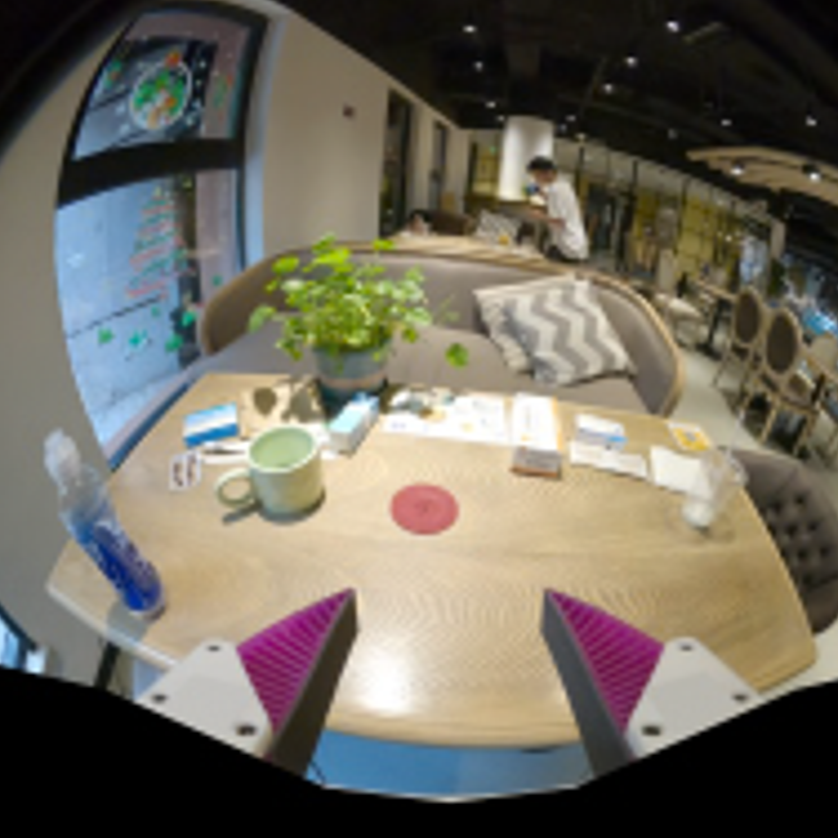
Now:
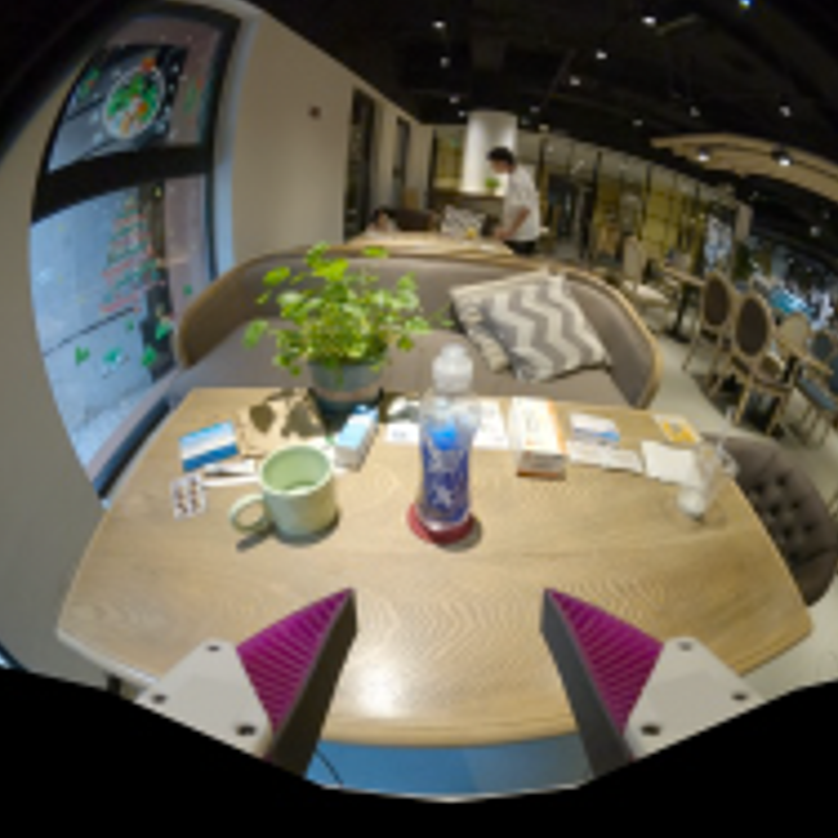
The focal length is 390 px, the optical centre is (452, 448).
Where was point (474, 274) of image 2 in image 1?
[499, 276]
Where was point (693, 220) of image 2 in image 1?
[729, 237]
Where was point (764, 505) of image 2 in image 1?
[780, 525]
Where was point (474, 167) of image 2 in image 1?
[511, 173]
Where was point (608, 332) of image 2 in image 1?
[632, 339]
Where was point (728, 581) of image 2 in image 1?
[729, 599]
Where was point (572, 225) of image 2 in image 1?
[610, 237]
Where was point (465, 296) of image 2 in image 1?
[489, 297]
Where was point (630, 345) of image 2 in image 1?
[653, 353]
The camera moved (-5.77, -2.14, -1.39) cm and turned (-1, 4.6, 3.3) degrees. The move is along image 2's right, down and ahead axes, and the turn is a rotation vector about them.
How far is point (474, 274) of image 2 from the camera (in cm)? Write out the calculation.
Same point in image 1: (499, 276)
Lens distortion: too large to triangulate
Estimated depth ≈ 152.5 cm
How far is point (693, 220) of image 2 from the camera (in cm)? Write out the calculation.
Same point in image 1: (729, 237)
Lens distortion: too large to triangulate
Estimated depth ≈ 485.2 cm
